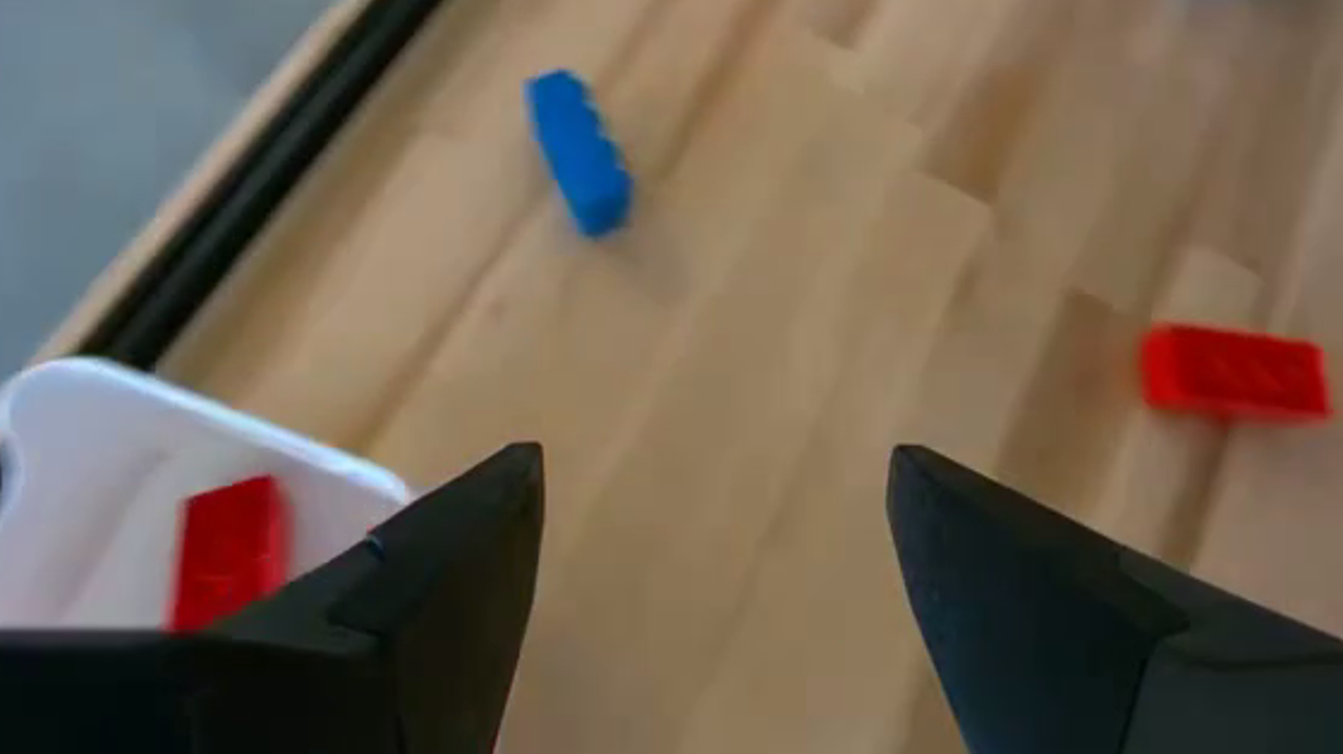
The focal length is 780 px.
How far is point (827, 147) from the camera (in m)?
0.359
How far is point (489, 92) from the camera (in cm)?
35.9
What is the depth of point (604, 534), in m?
0.307
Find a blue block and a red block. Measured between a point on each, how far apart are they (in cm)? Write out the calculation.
Blue block: pixel (582, 154), depth: about 31.6 cm
Red block: pixel (1246, 377), depth: about 31.1 cm
Offset in the image plane: about 28.4 cm
Depth offset = 31.6 - 31.1 = 0.5 cm
Distance = sqrt(offset in the image plane^2 + depth offset^2) = sqrt(28.4^2 + 0.5^2) = 28.4 cm
